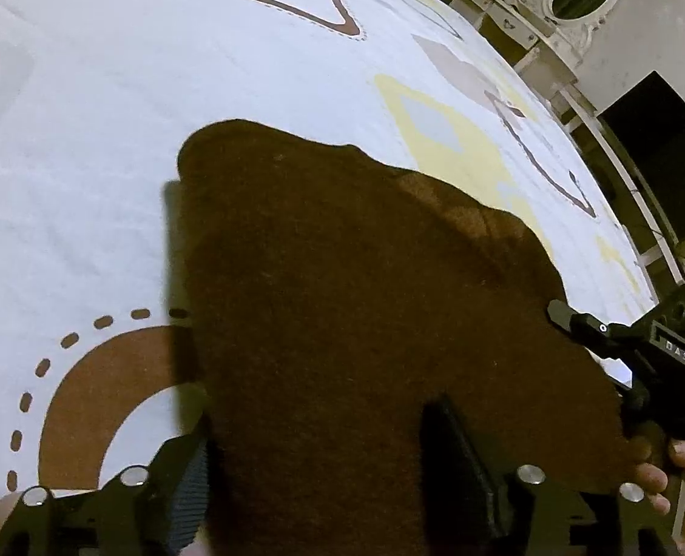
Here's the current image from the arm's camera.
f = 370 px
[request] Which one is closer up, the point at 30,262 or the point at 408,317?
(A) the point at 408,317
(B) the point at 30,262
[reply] (B)
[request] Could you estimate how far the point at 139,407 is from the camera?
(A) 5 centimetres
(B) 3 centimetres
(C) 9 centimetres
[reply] (C)
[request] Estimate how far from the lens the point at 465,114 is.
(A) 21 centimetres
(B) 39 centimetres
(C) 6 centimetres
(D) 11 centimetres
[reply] (B)
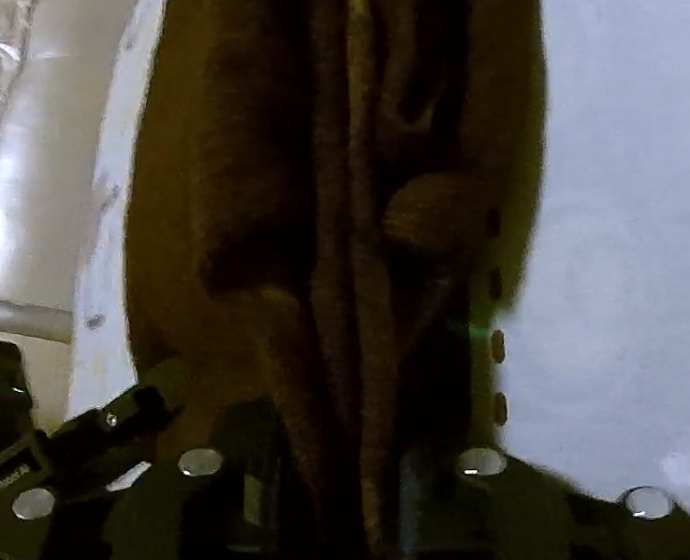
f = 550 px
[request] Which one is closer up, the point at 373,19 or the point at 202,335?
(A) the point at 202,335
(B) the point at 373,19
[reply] (B)
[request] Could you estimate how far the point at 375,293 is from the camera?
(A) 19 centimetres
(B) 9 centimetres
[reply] (B)
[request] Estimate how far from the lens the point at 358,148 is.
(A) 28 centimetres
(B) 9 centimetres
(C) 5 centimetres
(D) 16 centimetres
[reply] (B)
